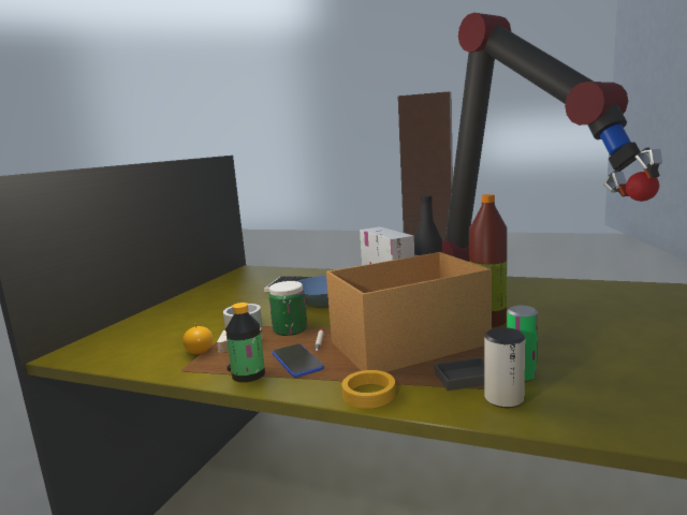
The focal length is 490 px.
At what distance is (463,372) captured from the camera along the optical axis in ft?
3.103

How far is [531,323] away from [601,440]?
222 millimetres

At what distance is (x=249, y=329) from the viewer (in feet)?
3.177

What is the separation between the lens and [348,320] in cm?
102.1

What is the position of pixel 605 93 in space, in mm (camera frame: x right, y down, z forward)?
(538, -335, 986)

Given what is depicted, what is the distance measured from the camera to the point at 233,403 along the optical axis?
0.949 metres

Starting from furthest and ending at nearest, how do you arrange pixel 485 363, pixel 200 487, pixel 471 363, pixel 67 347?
pixel 200 487
pixel 67 347
pixel 471 363
pixel 485 363

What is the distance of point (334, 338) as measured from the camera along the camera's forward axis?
44.32 inches

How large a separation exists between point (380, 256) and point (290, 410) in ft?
1.545

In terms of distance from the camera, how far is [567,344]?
1.038 meters

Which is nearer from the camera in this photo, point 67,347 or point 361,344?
point 361,344

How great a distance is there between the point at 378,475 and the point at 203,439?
2.038 feet

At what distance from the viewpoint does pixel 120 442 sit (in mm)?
1418

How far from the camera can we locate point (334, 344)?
113.1 cm

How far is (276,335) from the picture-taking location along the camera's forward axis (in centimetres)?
121.4

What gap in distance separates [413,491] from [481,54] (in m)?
1.285

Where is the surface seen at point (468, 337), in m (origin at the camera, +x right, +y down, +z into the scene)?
(0.268, 0.171, 1.043)

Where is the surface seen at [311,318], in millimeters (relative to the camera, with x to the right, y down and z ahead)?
(-83, 162, 1316)

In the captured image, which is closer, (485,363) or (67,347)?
(485,363)

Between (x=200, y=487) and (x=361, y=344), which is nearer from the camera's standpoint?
(x=361, y=344)

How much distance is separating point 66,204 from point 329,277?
0.685 metres

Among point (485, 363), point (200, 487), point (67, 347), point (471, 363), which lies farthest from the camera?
point (200, 487)

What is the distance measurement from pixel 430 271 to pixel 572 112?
18.76 inches
